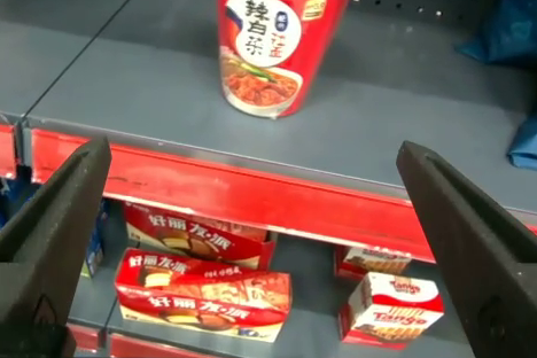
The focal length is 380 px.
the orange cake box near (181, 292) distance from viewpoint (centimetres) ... 54
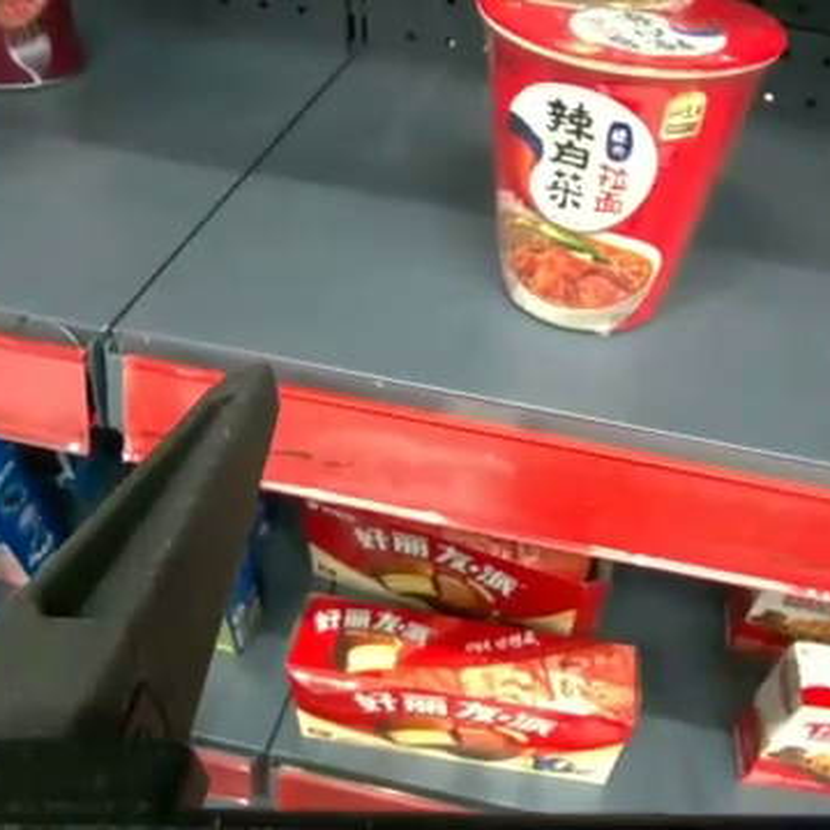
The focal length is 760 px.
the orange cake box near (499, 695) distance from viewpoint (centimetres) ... 54
